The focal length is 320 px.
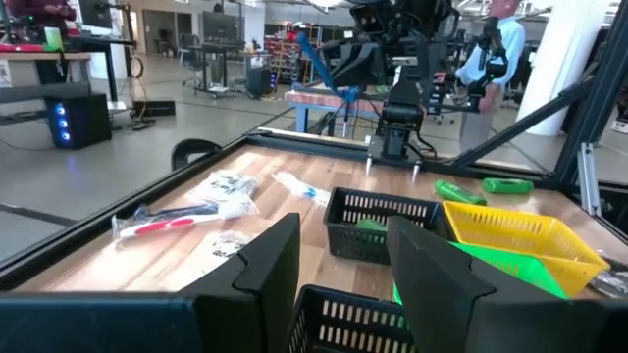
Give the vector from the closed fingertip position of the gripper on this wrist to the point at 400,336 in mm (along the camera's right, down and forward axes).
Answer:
(56, 103, 138)

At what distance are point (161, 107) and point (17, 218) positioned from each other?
2.169m

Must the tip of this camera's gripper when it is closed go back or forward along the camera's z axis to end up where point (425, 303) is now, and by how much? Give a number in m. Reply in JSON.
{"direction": "back", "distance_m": 0.031}

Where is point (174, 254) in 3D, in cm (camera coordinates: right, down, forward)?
(-16.8, 8.7, 37.5)

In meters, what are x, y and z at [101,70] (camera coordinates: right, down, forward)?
(-2.347, -1.211, 3.453)

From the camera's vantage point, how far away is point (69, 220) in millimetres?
1785

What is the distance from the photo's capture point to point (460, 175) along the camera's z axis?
70.0 centimetres

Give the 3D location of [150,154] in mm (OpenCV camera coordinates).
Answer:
(-1466, -233, 2812)

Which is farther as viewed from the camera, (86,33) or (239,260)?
(86,33)

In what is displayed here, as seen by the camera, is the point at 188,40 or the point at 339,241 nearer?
the point at 339,241

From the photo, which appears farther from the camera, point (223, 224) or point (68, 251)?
point (223, 224)

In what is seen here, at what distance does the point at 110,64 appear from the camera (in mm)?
3294

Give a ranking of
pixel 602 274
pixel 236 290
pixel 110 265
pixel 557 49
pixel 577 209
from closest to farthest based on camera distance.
pixel 236 290, pixel 110 265, pixel 602 274, pixel 577 209, pixel 557 49

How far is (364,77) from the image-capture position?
1.436 feet

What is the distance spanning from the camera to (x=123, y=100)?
11.456ft

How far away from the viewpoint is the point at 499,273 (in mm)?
67

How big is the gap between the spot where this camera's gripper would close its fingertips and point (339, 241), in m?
0.278

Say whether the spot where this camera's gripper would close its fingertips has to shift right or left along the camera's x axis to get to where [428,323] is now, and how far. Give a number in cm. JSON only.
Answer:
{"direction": "right", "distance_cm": 1.7}

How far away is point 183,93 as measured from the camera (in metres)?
4.529

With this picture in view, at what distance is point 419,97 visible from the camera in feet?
2.205

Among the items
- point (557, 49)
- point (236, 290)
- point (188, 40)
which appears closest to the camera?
point (236, 290)

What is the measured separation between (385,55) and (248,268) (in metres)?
0.412

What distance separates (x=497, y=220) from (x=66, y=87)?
11.739 feet

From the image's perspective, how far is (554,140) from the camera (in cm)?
380.6

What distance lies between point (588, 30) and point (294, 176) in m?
4.516

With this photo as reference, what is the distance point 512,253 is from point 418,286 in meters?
0.305

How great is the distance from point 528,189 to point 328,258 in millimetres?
486
